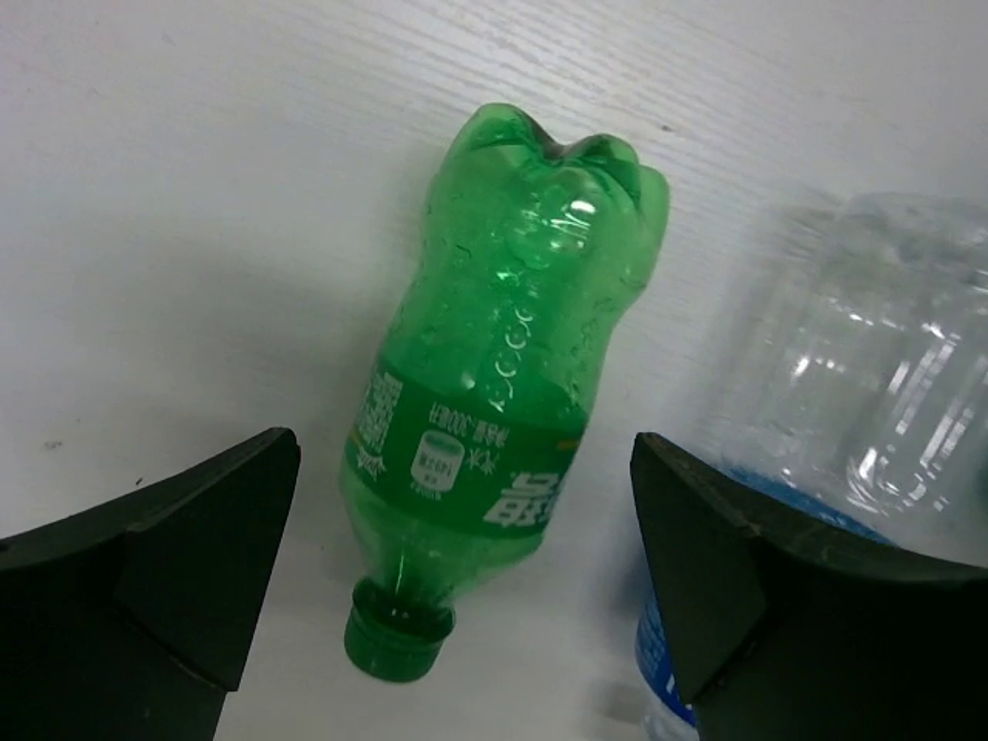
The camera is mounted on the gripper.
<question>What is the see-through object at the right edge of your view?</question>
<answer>It is a clear plastic bottle with a blue label.</answer>
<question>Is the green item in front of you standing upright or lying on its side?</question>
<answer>It is lying on its side.</answer>
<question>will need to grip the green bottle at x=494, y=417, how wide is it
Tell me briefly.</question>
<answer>The green bottle at x=494, y=417 has a width of 2.1 inches.</answer>
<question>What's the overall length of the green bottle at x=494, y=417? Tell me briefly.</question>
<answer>The longest visible dimension of the green bottle at x=494, y=417 is 6.0 inches.</answer>
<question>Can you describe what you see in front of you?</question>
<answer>A green plastic bottle with a green cap and a printed label lies on a pale surface, between my two dark gripper fingers. To the right, partly out of view, is a clear plastic bottle with a blue label.</answer>
